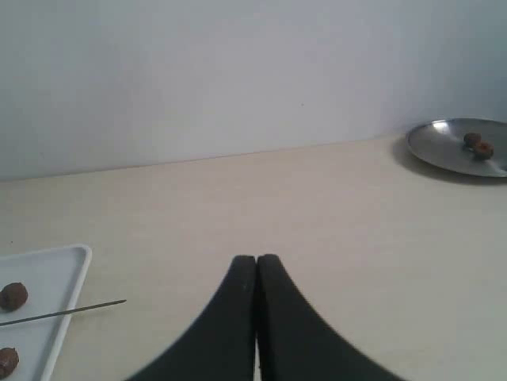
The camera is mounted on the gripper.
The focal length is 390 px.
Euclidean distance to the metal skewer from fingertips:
0.333 metres
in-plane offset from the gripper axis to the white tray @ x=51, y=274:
0.229 metres left and 0.191 metres down
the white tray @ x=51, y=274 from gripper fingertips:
0.414 metres
